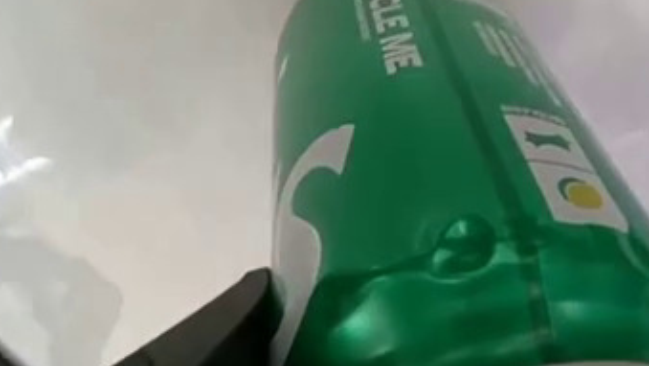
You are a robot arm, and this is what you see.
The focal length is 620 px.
For the log: distance between the surface at (330, 184) and the green can seen at (450, 198)? Answer in a sentence.
Answer:
The distance separating the surface at (330, 184) and the green can seen at (450, 198) is roughly 2.0 cm.
I'd like the distance from the camera to the green can seen at (450, 198). Answer in a sentence.
Answer:
The z-distance from the camera to the green can seen at (450, 198) is 7.8 cm.
How far are the surface at (190, 215) and the surface at (48, 267) from each other? Answer in a sentence.
Answer:
The estimated distance from the surface at (48, 267) to the surface at (190, 215) is 5.2 cm.
So is the surface at (433, 20) further from the camera than 20 cm, would you say? True or false?
Answer:
false
Need depth of the surface at (529, 158) from the camera. Answer in a sentence.
Answer:
The camera is separated from the surface at (529, 158) by 8.3 cm.
What distance is the surface at (136, 305) from the camera at? Answer in a sentence.
Answer:
The z-distance from the camera to the surface at (136, 305) is 22.5 cm.
In the actual world, the surface at (119, 248) is how far from the surface at (433, 20)? Answer in a sentence.
Answer:
The distance of the surface at (119, 248) from the surface at (433, 20) is about 14.2 cm.
